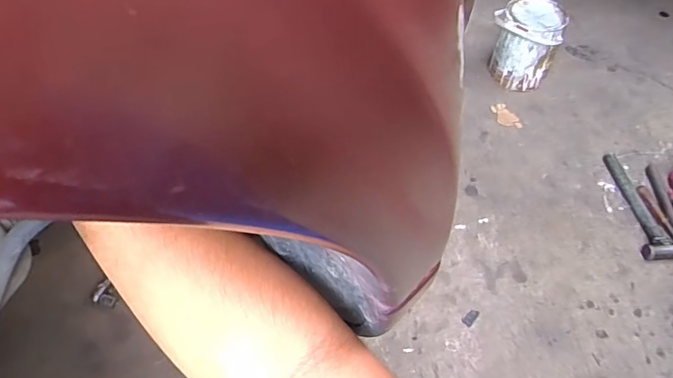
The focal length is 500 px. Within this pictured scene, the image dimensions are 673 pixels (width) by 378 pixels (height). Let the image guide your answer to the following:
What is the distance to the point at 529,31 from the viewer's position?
1.265m

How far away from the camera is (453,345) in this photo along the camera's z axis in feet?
3.095

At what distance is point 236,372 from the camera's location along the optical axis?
0.304 metres

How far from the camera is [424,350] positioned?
941 mm

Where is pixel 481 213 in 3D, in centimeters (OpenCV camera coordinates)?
(32.8, 5.6, 113.6)

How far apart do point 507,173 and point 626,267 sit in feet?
1.051

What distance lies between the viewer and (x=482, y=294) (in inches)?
39.49

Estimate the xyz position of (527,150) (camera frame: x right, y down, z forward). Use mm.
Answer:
(461, -94, 1212)

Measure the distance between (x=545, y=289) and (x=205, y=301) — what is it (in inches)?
34.01

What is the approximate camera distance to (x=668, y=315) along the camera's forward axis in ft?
3.120

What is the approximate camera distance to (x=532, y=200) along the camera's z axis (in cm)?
114.6

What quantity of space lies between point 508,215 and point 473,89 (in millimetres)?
400

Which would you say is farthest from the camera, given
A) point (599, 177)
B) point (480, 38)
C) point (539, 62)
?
point (480, 38)

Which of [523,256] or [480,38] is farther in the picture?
[480,38]

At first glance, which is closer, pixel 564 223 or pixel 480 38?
pixel 564 223

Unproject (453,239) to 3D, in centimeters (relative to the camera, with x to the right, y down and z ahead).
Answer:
(25.7, 11.1, 110.6)

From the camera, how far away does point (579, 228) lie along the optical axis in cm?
108.2

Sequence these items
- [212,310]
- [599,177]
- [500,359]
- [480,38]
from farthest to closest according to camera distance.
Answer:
[480,38]
[599,177]
[500,359]
[212,310]

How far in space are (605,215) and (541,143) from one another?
231mm

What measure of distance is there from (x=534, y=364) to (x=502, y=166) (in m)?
0.474

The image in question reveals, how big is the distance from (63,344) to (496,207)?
0.925m

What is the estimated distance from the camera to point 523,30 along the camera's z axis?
4.164ft
